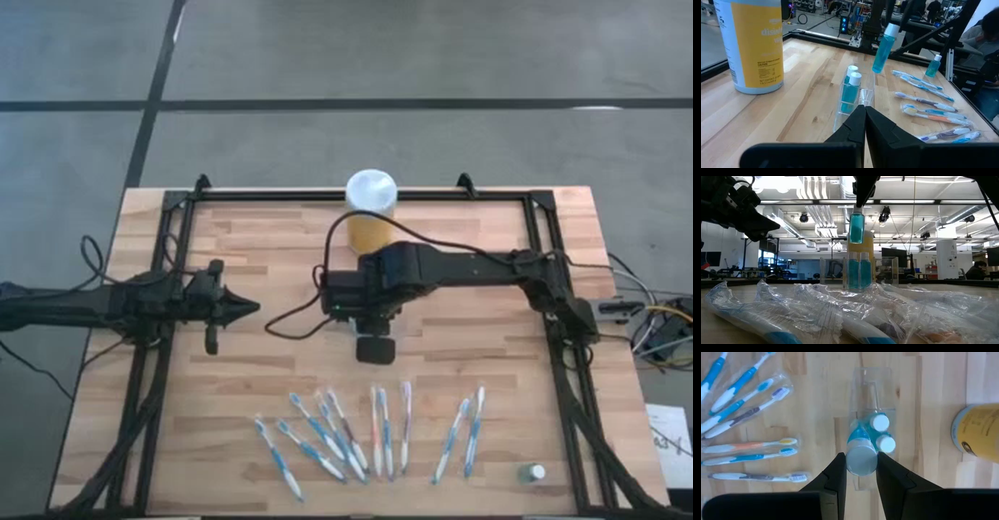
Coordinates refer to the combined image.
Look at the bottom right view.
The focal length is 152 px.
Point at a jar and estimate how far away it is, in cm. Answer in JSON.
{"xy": [976, 438], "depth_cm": 26.3}
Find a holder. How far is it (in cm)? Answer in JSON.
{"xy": [872, 403], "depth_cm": 29.8}
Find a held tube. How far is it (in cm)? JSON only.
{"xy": [861, 458], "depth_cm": 10.2}
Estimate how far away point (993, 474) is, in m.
0.358
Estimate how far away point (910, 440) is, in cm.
32.3
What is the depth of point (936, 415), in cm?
31.6
